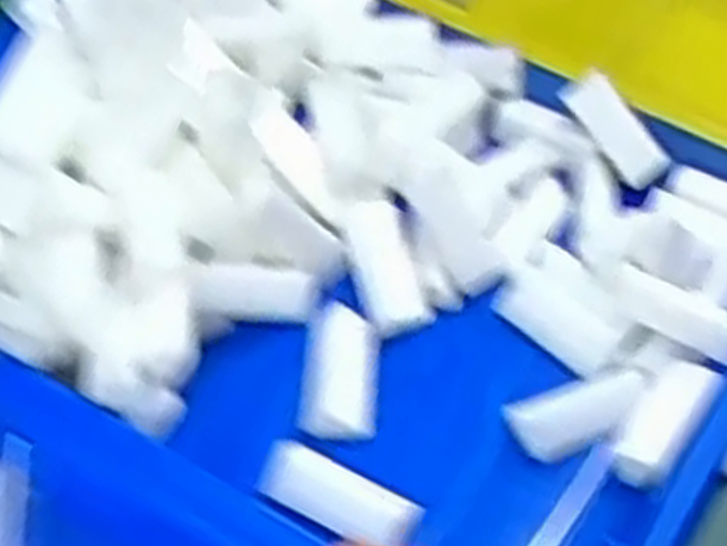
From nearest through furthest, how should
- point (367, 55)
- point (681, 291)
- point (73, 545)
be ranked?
point (73, 545), point (681, 291), point (367, 55)

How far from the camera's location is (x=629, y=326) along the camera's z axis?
44.4 cm

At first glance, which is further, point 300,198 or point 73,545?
point 300,198

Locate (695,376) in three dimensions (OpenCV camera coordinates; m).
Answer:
(0.113, 0.035, 0.430)

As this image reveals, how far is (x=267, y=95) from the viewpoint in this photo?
0.480 metres

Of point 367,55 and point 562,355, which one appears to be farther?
point 367,55

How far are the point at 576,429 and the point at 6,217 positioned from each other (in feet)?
0.698

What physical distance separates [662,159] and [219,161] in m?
0.174

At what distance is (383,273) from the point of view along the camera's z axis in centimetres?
46.0

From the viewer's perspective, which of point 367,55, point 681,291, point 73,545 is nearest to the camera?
point 73,545

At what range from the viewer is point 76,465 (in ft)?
1.288

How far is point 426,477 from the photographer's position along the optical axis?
0.412 meters

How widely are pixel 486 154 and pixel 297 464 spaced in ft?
0.565

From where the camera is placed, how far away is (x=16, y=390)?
40.4 cm

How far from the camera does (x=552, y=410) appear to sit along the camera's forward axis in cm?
42.8

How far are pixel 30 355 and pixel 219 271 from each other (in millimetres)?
70

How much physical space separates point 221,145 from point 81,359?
0.089m

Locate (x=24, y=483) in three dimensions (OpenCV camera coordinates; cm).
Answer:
(-10.4, 6.5, 39.0)

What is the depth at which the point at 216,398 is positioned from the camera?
42.9 cm

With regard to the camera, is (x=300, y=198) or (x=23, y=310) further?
(x=300, y=198)

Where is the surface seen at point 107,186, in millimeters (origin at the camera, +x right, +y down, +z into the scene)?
(-90, -30, 446)

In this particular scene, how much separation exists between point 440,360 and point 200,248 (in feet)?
0.303

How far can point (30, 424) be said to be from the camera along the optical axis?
1.307 feet
